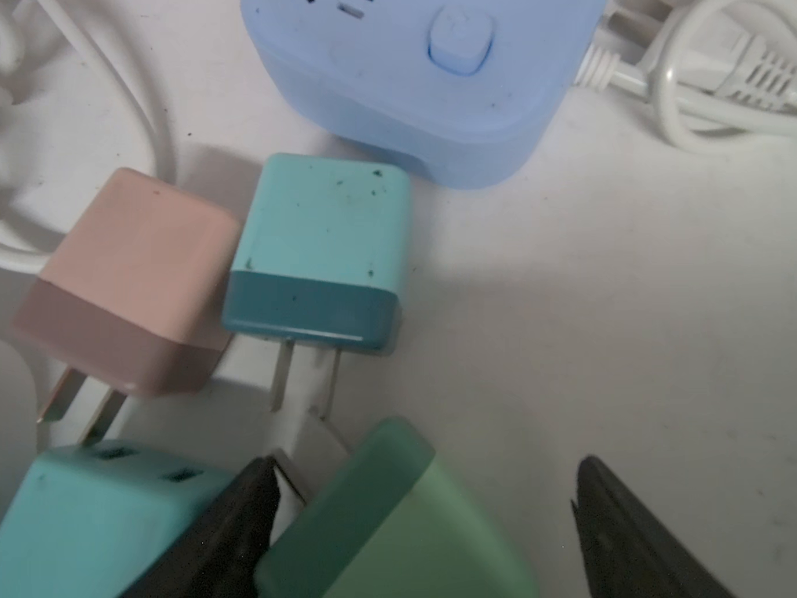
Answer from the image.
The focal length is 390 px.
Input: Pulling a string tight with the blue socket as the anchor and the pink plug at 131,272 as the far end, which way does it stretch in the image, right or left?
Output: Left
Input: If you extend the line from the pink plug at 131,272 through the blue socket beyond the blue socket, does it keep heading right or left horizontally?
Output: Right
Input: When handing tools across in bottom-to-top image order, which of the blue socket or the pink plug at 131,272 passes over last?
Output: The blue socket
